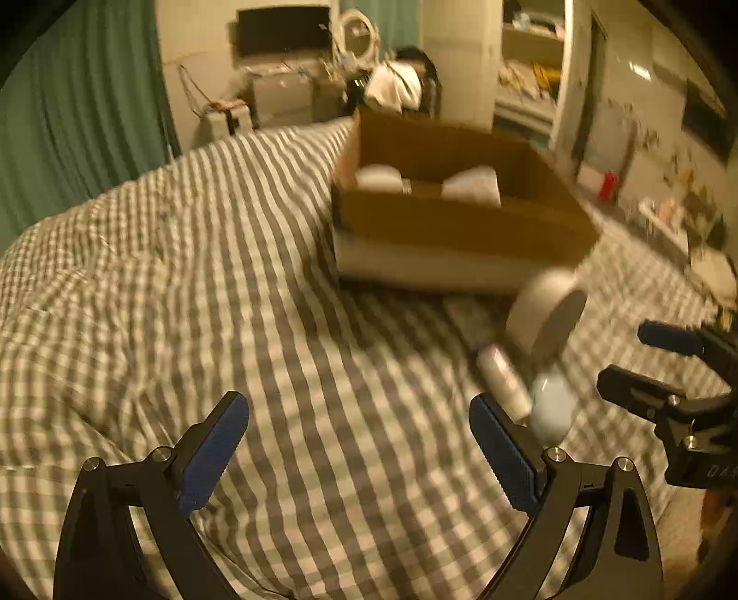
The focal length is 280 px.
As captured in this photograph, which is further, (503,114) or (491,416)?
(503,114)

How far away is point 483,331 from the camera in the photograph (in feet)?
0.698

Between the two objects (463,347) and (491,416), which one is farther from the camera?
(463,347)

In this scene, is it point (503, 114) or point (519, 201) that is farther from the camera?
point (503, 114)

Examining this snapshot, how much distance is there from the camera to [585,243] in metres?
0.172

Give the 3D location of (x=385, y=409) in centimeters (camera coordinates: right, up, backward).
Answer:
(1.7, -5.7, -16.7)

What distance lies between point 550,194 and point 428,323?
7.89 inches

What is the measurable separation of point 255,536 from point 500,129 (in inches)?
112.28

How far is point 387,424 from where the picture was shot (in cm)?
16.1

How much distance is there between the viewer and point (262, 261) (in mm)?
251

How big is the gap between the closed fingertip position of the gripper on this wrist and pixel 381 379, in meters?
0.054

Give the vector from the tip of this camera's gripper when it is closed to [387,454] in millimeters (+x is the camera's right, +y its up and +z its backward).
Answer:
(17, -45, -20)

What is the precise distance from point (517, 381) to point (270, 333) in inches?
7.23

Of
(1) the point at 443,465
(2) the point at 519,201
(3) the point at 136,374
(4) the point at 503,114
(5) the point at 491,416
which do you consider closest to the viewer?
(5) the point at 491,416

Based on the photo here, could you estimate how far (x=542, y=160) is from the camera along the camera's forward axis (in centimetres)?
23.5

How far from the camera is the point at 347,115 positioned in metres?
1.304

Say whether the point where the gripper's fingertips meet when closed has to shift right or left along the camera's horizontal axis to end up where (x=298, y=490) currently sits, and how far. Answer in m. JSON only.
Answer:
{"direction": "left", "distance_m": 0.035}

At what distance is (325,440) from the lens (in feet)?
0.510

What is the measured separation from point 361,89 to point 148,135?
158.8cm

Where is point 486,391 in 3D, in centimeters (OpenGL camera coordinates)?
(9.5, -5.6, -19.2)

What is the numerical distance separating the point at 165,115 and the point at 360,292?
88.41 inches

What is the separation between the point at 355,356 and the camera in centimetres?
19.4

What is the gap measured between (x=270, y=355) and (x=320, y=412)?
2.00 inches

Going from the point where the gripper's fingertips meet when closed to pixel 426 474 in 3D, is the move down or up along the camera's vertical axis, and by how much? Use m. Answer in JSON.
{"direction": "down", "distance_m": 0.063}

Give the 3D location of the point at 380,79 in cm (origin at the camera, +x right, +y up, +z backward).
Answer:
(10.3, 109.6, -97.5)

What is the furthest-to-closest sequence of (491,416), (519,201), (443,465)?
1. (519,201)
2. (443,465)
3. (491,416)

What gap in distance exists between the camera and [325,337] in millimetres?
200
